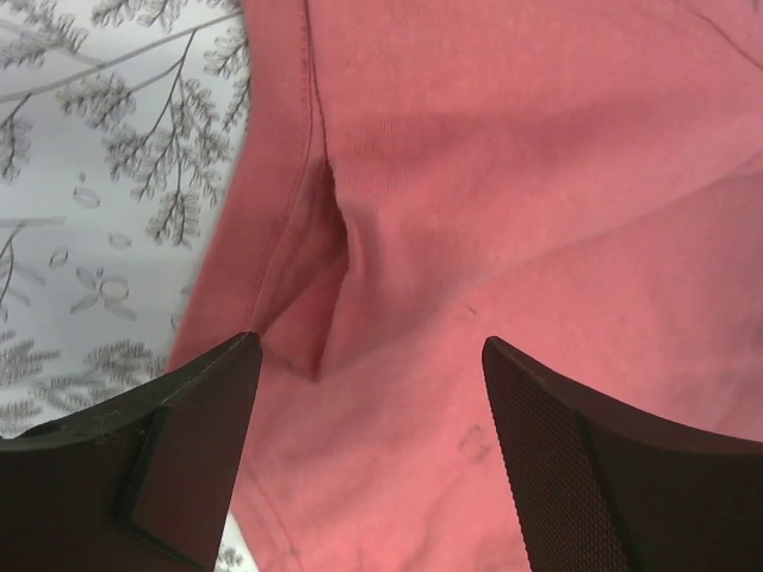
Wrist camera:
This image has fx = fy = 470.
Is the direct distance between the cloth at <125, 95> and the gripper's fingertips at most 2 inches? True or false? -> False
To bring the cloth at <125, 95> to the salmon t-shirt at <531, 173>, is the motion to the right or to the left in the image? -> Right
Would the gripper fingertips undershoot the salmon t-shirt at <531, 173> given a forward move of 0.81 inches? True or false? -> True
